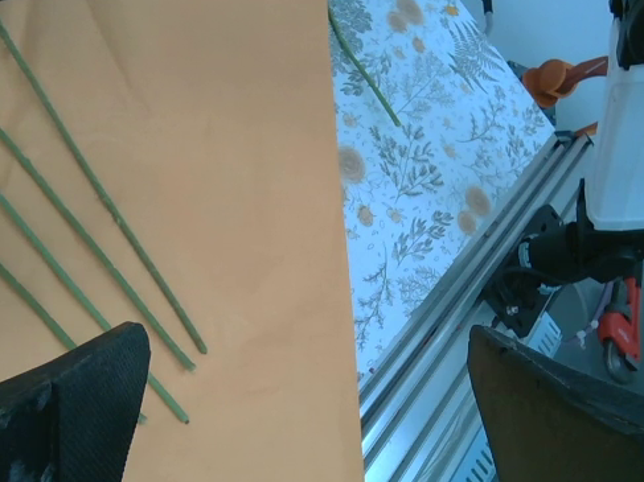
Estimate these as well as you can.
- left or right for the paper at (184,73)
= left
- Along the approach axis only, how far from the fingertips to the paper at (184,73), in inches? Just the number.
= 13.0
